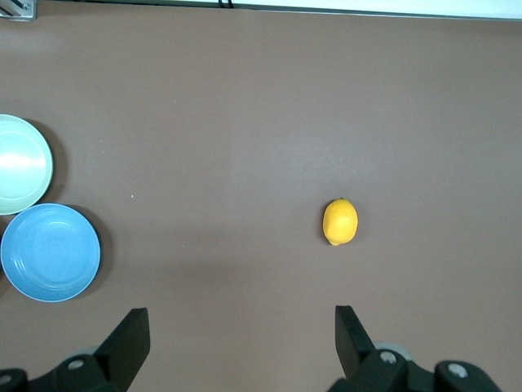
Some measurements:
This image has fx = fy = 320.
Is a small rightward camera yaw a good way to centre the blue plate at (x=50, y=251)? no
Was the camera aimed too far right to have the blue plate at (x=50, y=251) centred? yes
